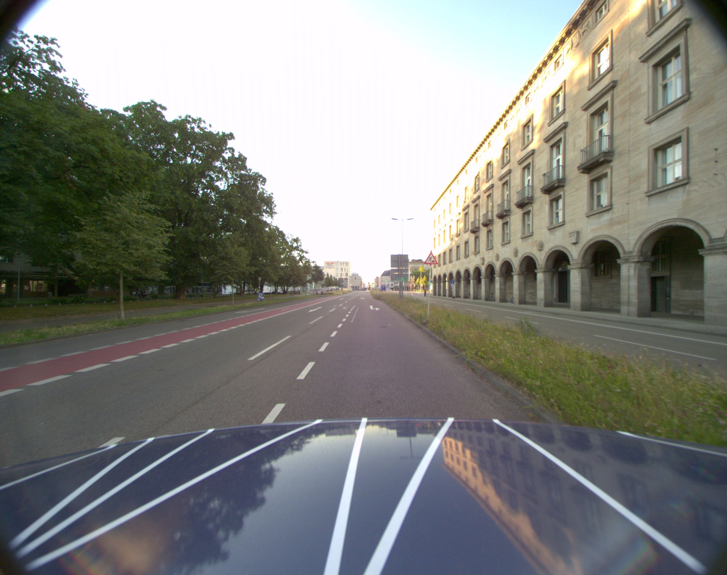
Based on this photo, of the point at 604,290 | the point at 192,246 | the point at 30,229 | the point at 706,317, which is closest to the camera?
the point at 30,229

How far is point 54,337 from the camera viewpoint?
9500 mm

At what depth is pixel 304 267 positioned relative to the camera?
50576 millimetres

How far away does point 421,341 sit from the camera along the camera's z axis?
7.83 metres

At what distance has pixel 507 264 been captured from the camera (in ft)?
91.6

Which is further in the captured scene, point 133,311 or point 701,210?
point 133,311

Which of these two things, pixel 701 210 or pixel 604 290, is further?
pixel 604 290

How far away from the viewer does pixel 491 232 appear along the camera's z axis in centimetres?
3124

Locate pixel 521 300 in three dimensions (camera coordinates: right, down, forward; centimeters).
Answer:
(1526, 96, 2482)

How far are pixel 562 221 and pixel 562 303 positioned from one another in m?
8.16

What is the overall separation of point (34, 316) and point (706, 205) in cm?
3284

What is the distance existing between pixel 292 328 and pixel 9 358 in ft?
25.7

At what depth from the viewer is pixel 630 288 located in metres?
14.3

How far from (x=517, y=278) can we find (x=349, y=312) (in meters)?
17.9

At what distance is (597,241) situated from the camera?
16275 millimetres

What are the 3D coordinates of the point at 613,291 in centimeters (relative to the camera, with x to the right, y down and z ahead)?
(1838, 10, 1887)

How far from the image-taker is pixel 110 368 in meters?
5.81

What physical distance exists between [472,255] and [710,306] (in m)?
25.6

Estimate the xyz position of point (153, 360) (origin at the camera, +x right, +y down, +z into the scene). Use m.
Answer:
(-5.36, 1.76, 6.46)

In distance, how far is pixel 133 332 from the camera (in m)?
11.2

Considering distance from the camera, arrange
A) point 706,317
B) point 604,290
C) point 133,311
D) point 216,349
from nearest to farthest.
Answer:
point 216,349
point 706,317
point 133,311
point 604,290

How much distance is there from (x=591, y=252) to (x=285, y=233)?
53.5 m

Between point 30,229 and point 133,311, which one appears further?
point 133,311
